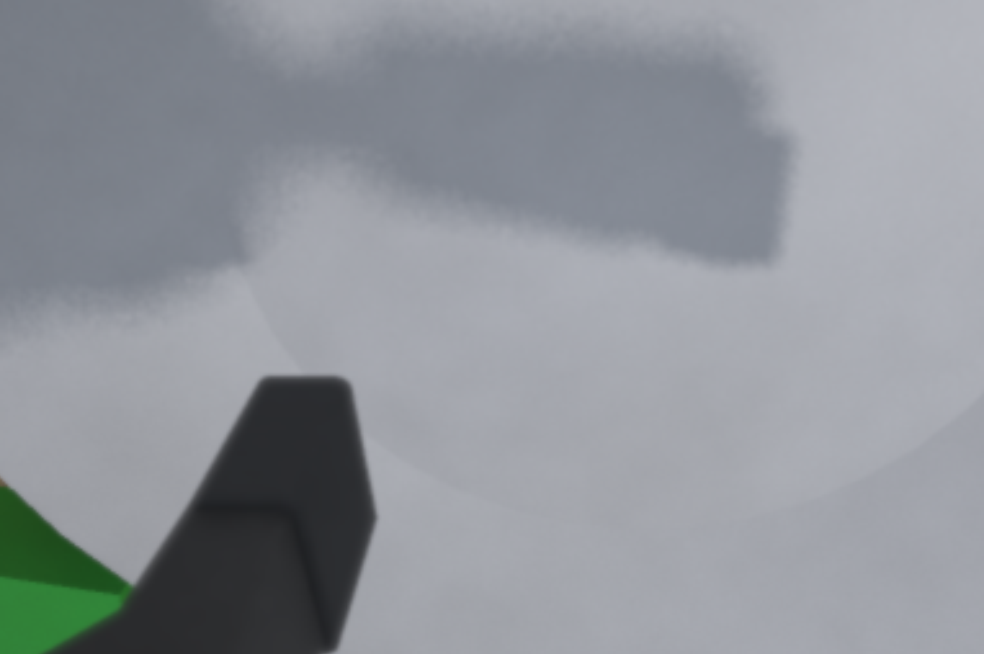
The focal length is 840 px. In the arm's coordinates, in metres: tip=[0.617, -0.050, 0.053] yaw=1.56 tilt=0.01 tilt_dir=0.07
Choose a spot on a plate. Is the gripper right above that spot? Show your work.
Plate: pixel (596, 214)
Spot straight below the gripper: (662, 244)
Gap right in the image: about -0.010 m
Gap up in the image: about 0.005 m
Image right, in the arm's axes = (cos(yaw), sin(yaw)) = (cos(1.56), sin(1.56)) = (0.011, 1.000)
Image up, in the arm's axes = (-sin(yaw), cos(yaw)) = (-1.000, 0.011)
Move = gap right * image right + gap up * image up = -0.010 * (0.011, 1.000) + 0.005 * (-1.000, 0.011) = (-0.005, -0.010) m
New position = tip + move = (0.617, -0.050) + (-0.005, -0.010) = (0.612, -0.060) m
Length of the move = sqrt((-0.005)^2 + (-0.010)^2) = 0.011 m
Lined up (within 0.02 m)? 0.011 < 0.02, so yes
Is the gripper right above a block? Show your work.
Block: pixel (14, 588)
Spot straight below the gripper: (662, 244)
Gap right in the image: about -0.117 m
Gap up in the image: about -0.064 m
Image right, in the arm's axes = (cos(yaw), sin(yaw)) = (cos(1.56), sin(1.56)) = (0.011, 1.000)
Image up, in the arm's axes = (-sin(yaw), cos(yaw)) = (-1.000, 0.011)
Move = gap right * image right + gap up * image up = -0.117 * (0.011, 1.000) + (-0.064) * (-1.000, 0.011) = (0.063, -0.118) m
New position = tip + move = (0.617, -0.050) + (0.063, -0.118) = (0.680, -0.168) m
Length of the move = sqrt(0.063^2 + (-0.118)^2) = 0.134 m
Lined up (within 0.02 m)? 0.134 >= 0.02, so no
